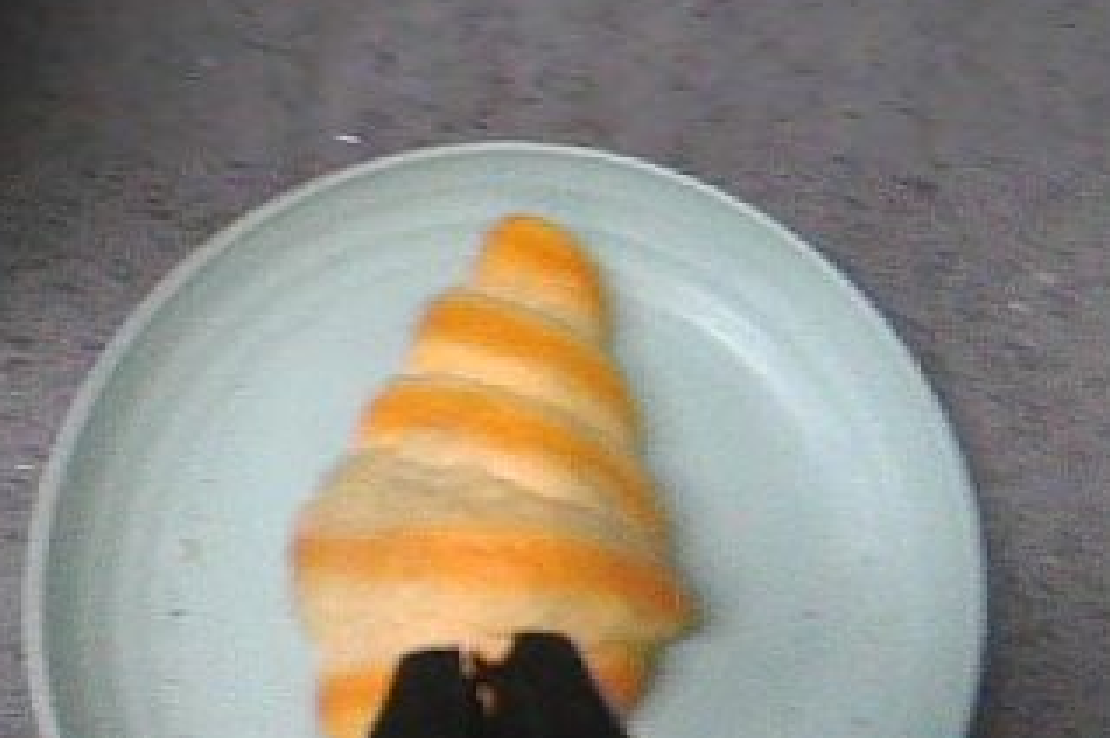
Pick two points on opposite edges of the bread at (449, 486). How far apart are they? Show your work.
Real size: about 7.4 cm
Edges: (300, 519), (639, 446)
Size in the image = sqrt((639 - 300)^2 + (519 - 446)^2) = 347 px
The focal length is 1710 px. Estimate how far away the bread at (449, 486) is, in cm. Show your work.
Distance = focal length * real size / size in the image = 1710 * 7.4 / 347 = 36.5 cm
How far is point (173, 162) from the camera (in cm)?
42.6
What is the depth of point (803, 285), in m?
0.39
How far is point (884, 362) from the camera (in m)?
0.39
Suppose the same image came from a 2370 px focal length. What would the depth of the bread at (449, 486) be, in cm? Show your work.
Distance = focal length * real size / size in the image = 2370 * 7.4 / 347 = 50.5 cm
